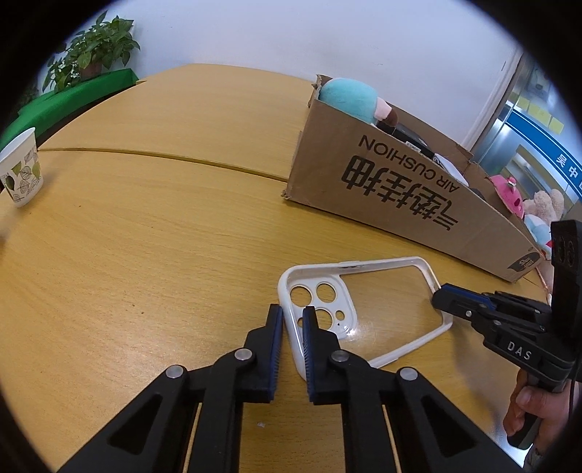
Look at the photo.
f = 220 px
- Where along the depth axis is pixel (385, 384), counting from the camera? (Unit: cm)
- approximately 6.6 centimeters
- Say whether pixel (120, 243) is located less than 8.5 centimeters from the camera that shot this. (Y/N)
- N
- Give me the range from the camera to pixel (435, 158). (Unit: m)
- approximately 0.407 meters
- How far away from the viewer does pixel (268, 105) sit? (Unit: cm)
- approximately 34.4 centimeters
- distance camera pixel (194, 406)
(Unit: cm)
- approximately 6.3 centimeters
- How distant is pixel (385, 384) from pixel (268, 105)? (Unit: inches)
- approximately 16.8 inches
